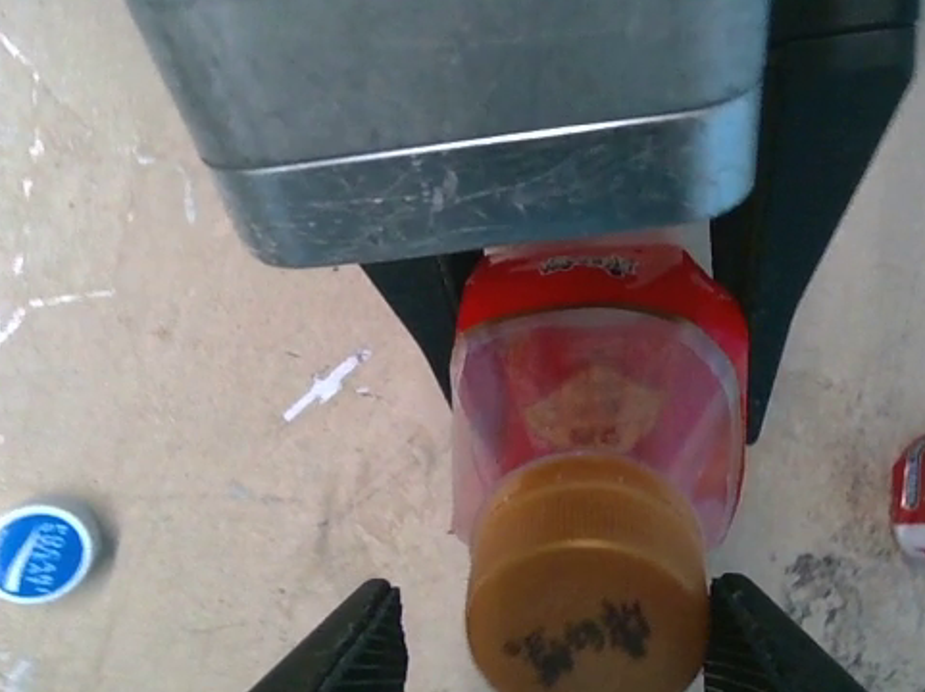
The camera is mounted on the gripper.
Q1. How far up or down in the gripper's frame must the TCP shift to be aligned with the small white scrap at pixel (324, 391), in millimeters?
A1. Move 60 millimeters down.

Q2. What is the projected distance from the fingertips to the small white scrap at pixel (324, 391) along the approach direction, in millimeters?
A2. 160 millimeters along the approach axis.

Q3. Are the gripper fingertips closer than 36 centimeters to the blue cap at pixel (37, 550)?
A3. Yes.

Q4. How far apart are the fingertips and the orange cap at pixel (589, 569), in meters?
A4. That's about 0.016 meters.

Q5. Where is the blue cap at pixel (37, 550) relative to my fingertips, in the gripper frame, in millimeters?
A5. Move the gripper 150 millimeters left, 78 millimeters down and 96 millimeters forward.

